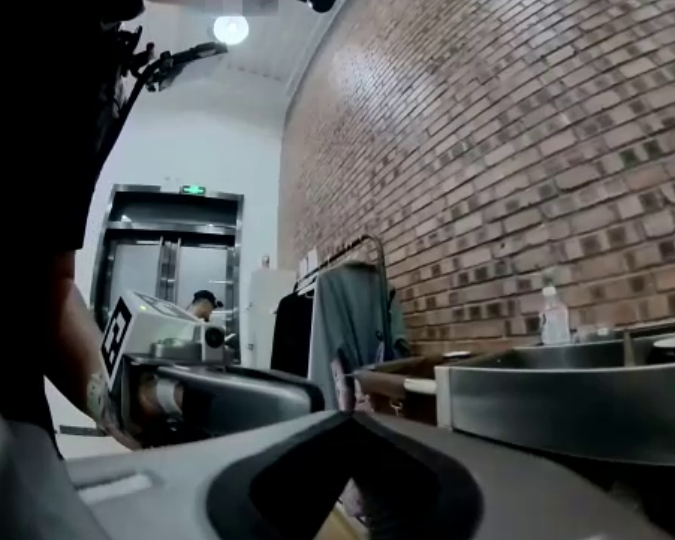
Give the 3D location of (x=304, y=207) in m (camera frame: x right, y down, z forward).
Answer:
(-0.331, -0.633, 2.268)

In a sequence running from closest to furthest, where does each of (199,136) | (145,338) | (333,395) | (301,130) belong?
(145,338) < (333,395) < (301,130) < (199,136)

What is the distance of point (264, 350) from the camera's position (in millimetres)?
2022

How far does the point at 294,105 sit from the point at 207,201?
2.073m

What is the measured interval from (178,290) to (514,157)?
11.426 feet

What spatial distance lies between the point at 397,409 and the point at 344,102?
2.141 meters

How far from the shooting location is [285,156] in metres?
3.392

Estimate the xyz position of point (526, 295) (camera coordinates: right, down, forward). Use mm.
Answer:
(528, 57, 516)

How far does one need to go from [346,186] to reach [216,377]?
5.122 feet

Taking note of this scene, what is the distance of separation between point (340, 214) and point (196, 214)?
2.512m

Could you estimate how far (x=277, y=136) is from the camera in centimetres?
373.8

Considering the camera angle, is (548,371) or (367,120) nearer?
(548,371)

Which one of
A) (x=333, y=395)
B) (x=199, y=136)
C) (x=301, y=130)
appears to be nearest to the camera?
(x=333, y=395)

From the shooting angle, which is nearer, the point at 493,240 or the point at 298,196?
the point at 493,240

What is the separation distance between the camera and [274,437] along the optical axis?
6.8cm

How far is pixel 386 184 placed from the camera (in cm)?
114.3

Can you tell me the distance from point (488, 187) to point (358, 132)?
1101 mm

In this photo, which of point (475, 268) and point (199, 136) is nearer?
point (475, 268)

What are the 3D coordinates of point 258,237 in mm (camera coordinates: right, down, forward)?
(-1121, -479, 3167)

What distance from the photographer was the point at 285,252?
2.805 meters

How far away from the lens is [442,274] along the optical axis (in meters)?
0.795

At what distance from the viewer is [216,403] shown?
0.109 m

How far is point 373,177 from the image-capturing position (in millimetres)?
1259
